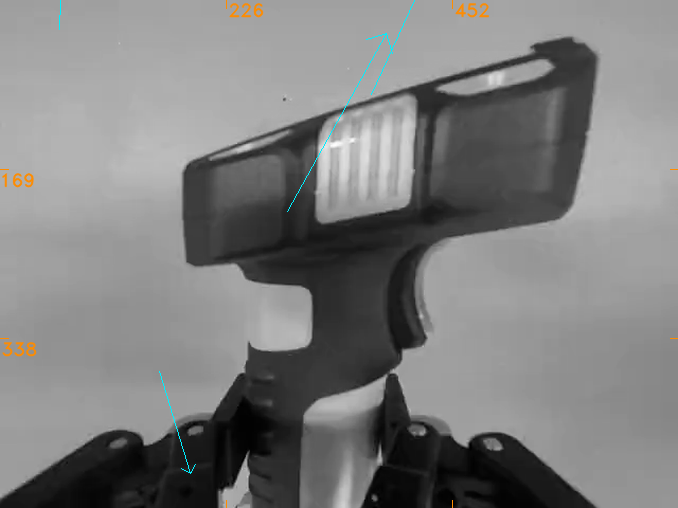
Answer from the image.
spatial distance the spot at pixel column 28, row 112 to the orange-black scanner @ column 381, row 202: 0.485 metres
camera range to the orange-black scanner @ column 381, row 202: 0.090 metres
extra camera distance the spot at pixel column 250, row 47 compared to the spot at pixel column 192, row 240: 0.302 metres
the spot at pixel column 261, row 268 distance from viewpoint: 0.114 metres
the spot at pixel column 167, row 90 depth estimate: 0.413 metres
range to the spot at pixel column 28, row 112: 0.418 metres
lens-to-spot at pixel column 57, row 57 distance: 0.410 metres
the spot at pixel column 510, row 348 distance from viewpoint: 0.444 metres
